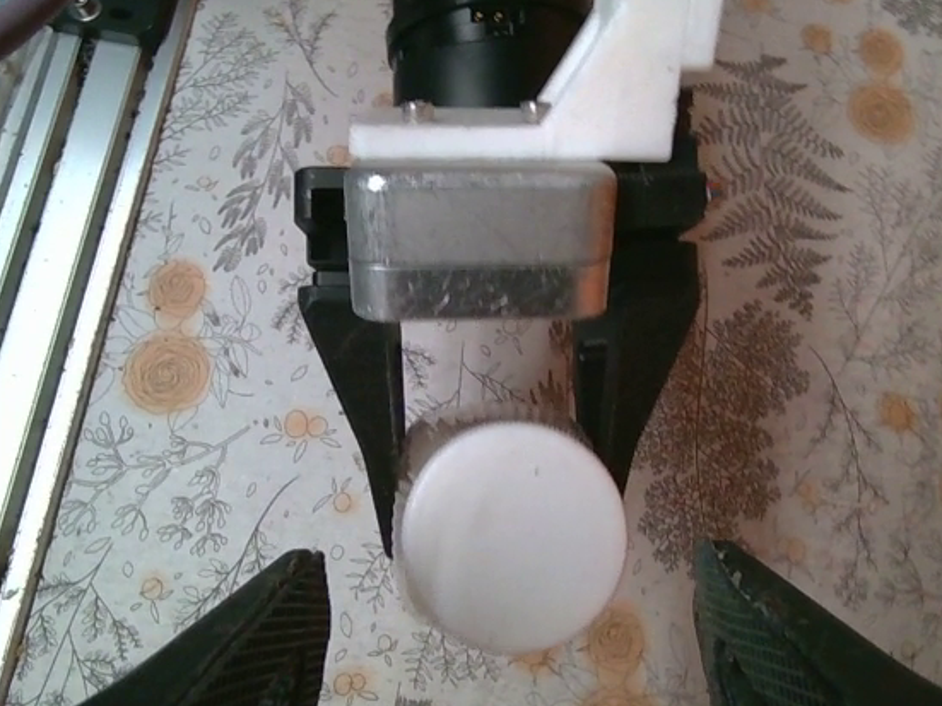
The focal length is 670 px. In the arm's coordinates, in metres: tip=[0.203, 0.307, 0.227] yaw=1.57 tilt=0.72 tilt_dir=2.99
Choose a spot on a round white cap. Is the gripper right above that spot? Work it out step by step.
Round white cap: pixel (512, 530)
Spot straight below the gripper: (496, 568)
Error right in the image ~ 0.003 m
Error up in the image ~ 0.006 m
Image right, in the arm's axes = (cos(yaw), sin(yaw)) = (cos(1.57), sin(1.57)) = (0.001, 1.000)
Image up, in the arm's axes = (-sin(yaw), cos(yaw)) = (-1.000, 0.001)
Move = error right * image right + error up * image up = 0.003 * (0.001, 1.000) + 0.006 * (-1.000, 0.001) = (-0.006, 0.003) m
Target = tip + move = (0.203, 0.307) + (-0.006, 0.003) = (0.197, 0.310) m
Distance to move = sqrt((-0.006)**2 + 0.003**2) = 0.007 m
Lined up (within 0.02 m)? 0.007 < 0.02, so yes
